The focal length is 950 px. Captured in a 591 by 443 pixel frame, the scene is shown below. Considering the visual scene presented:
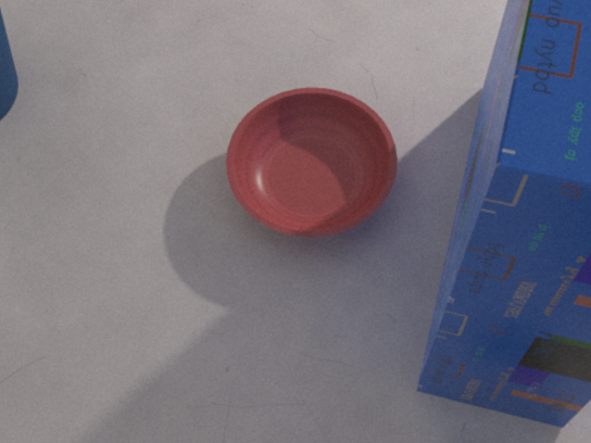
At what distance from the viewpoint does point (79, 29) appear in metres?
0.49

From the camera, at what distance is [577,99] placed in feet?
0.77

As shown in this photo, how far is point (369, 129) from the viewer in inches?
17.58

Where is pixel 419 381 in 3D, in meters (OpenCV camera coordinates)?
(0.051, 0.066, 0.393)

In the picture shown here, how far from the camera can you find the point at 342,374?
1.349 feet

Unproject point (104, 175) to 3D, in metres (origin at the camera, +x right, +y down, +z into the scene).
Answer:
(-0.092, -0.022, 0.456)

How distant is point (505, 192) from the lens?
0.24m

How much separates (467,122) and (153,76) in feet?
0.51

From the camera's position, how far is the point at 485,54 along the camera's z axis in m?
0.48

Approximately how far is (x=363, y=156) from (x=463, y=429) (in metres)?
0.13

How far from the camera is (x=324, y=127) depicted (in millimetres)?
457

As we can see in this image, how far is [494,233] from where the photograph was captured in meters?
0.26

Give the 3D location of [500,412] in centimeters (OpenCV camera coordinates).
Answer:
(8.6, 8.0, 40.2)

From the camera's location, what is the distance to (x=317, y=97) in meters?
0.45
